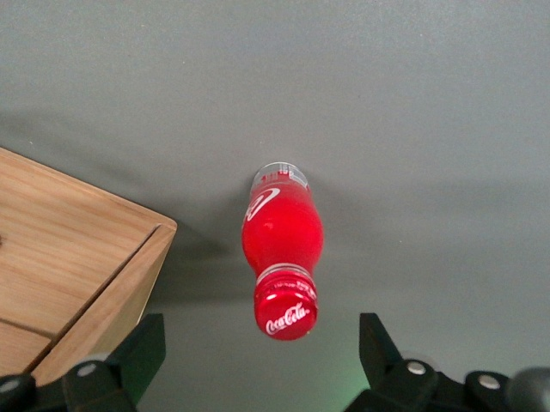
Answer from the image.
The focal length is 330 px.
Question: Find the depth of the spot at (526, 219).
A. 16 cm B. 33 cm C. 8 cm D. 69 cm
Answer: B

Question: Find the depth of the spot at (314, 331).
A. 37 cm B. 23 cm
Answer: A

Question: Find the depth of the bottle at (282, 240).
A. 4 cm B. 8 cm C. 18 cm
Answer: C

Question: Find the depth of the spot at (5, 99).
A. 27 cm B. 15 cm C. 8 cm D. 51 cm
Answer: A

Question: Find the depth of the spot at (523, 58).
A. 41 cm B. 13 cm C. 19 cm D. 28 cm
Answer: D

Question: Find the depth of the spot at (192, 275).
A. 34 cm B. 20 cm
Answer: A

